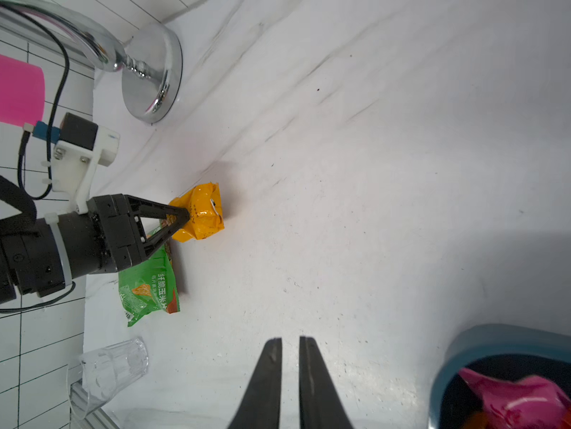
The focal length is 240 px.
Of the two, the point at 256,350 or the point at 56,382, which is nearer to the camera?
the point at 256,350

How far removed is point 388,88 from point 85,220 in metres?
0.308

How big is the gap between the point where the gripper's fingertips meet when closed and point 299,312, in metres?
0.176

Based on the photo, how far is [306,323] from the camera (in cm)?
25.9

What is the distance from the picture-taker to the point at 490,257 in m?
0.177

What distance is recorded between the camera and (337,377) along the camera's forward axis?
239 mm

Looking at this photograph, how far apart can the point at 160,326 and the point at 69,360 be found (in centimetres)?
39.2

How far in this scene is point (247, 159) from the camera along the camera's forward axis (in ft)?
1.017

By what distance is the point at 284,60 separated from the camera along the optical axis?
0.935 ft

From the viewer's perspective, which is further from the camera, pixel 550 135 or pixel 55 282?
pixel 55 282

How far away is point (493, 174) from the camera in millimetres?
177

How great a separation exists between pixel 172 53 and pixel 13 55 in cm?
38.1

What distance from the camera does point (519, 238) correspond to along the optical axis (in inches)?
6.64

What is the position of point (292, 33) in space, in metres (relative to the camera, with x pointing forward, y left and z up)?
(0.280, -0.008, 0.197)

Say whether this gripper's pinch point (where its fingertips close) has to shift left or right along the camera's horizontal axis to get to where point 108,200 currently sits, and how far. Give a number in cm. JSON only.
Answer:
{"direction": "left", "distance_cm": 17.3}

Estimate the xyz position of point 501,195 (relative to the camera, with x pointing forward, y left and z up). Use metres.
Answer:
(0.175, -0.162, 0.014)

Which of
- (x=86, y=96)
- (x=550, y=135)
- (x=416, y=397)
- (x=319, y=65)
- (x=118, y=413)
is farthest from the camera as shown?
(x=86, y=96)

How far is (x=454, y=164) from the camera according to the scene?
0.191m

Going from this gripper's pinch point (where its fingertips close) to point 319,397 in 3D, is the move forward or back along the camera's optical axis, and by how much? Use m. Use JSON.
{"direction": "back", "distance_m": 0.033}

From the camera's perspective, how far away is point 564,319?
0.155 metres

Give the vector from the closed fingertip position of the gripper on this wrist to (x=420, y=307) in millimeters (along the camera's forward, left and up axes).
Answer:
(106, -112, -23)

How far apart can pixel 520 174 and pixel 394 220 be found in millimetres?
91

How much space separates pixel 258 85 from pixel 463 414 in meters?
0.358

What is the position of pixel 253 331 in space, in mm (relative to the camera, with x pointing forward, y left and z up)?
(297, 39, -135)

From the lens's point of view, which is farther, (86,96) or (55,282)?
(86,96)

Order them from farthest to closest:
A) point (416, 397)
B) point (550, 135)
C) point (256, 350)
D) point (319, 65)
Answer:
point (256, 350)
point (319, 65)
point (416, 397)
point (550, 135)

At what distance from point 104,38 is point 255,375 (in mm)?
468
